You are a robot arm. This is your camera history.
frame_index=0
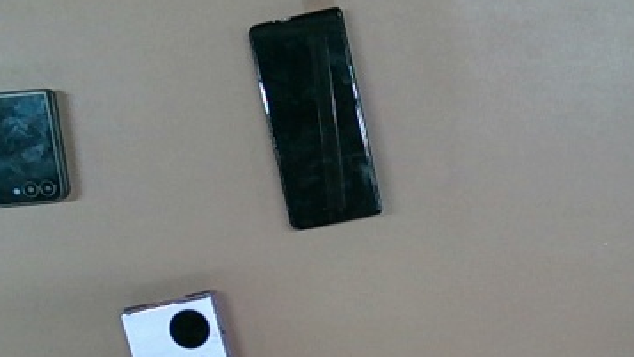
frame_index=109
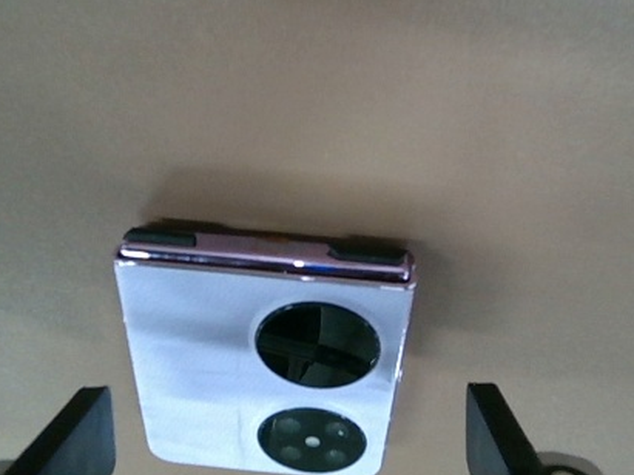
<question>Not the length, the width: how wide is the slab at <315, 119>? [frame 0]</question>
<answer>approximately 71 mm</answer>
